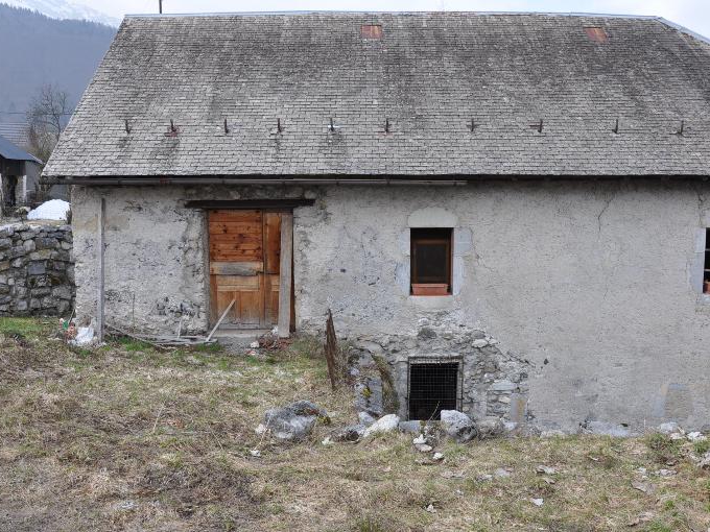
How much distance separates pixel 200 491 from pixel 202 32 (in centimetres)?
1021

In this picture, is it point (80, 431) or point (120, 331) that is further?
point (120, 331)

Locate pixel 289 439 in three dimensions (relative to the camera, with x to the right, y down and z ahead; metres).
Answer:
(-0.65, 1.74, 6.35)

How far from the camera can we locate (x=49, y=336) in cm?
990

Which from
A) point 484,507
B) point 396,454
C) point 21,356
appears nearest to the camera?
point 484,507

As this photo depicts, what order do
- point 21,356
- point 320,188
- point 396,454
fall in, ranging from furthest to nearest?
point 320,188
point 21,356
point 396,454

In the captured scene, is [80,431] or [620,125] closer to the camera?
[80,431]

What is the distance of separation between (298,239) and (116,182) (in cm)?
288

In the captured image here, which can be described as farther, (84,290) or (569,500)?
(84,290)

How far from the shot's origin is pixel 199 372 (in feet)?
28.5

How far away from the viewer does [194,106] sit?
10914 millimetres

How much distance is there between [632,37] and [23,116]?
75624mm

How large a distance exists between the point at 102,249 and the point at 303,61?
5.15m

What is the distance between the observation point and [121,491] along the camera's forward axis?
5035 millimetres

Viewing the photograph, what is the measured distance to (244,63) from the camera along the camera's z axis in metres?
12.0

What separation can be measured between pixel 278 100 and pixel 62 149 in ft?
11.8

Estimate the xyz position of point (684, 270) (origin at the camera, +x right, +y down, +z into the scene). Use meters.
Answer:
(5.26, 0.08, 10.07)

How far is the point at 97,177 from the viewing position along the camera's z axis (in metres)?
9.58

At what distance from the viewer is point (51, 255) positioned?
12.3m

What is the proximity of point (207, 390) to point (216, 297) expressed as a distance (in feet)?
9.79

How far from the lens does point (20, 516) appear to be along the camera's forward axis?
472cm

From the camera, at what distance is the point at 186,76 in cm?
1161

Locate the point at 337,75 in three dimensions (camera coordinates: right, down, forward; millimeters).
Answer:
(-317, -3506, 11652)
